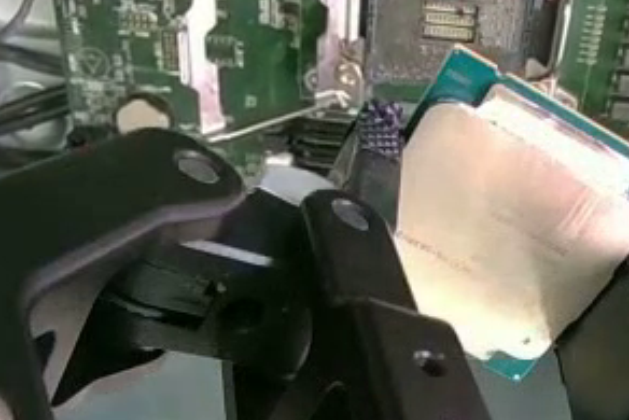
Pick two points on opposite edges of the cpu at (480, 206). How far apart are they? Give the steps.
True size: about 4.3 cm
Edges: (401, 159), (607, 283)
Size in the image = sqrt((607 - 401)^2 + (283 - 159)^2) = 240 px
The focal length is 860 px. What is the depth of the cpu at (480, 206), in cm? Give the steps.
Distance from the camera = focal length * true size / size in the image = 860 * 4.3 / 240 = 15.4 cm
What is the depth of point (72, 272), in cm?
8.1
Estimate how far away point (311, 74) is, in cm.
32.0
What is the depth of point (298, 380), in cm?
9.7
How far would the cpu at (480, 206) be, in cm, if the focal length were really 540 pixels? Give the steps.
Distance from the camera = focal length * true size / size in the image = 540 * 4.3 / 240 = 9.7 cm
